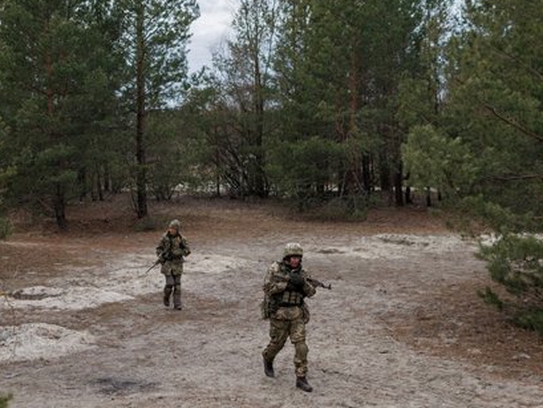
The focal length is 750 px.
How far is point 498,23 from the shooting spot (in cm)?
1169

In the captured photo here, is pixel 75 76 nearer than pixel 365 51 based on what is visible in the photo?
Yes

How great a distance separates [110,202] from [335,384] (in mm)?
25029

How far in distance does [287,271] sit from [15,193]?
1670cm

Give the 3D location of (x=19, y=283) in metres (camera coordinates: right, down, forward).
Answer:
(-5.33, 1.70, 15.51)

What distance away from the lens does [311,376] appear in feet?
30.2

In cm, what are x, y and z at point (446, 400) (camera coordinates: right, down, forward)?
(180, 205, 847)

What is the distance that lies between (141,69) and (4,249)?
338 inches

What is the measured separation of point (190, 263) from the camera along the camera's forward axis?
59.8 feet

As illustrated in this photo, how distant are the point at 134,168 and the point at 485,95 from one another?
53.5 feet

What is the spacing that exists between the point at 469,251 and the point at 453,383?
12.0 meters

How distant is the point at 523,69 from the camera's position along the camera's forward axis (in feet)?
36.8

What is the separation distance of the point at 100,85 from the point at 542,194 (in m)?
14.9

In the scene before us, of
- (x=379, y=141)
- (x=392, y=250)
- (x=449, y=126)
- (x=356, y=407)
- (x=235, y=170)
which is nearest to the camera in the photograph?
(x=356, y=407)

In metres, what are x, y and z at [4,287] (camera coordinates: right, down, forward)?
(-5.53, 1.75, 15.17)

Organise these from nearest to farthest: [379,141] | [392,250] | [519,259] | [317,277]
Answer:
[519,259] < [317,277] < [392,250] < [379,141]

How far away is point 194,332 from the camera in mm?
11595

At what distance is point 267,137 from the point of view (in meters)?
29.4

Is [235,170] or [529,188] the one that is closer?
[529,188]

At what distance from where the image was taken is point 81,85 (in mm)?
23102

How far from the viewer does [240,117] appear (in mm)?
33087

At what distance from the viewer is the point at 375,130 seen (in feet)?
88.7

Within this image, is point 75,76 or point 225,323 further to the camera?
point 75,76
